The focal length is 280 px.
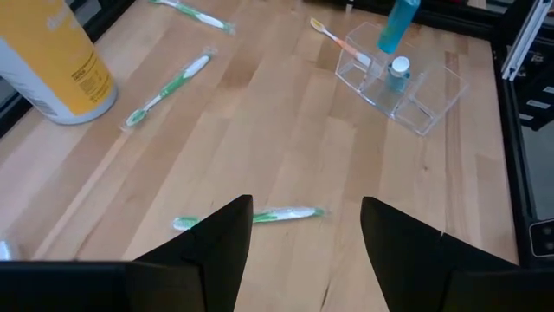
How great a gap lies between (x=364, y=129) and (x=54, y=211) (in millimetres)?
437

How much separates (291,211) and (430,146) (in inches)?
9.71

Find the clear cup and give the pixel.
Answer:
(402, 92)

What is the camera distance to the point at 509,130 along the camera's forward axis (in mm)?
450

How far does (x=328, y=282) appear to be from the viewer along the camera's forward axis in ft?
1.068

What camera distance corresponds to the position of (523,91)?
2.053ft

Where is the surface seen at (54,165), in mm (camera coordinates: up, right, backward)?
(-8, -302, -372)

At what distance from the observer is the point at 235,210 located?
0.089 metres

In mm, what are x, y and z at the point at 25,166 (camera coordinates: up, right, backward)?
(-11, -337, -368)

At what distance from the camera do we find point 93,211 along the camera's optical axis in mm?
346

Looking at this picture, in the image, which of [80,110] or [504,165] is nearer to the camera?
[80,110]

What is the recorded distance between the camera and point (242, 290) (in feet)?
1.033

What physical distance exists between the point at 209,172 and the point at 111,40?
32.9 cm

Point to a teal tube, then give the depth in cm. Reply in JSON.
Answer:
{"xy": [398, 24], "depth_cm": 34.3}

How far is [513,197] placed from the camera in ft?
1.308

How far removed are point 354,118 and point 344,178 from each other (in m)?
0.111

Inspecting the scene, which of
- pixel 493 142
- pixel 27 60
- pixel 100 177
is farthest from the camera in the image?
pixel 493 142

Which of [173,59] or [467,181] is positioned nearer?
[467,181]

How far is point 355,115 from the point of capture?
451 mm
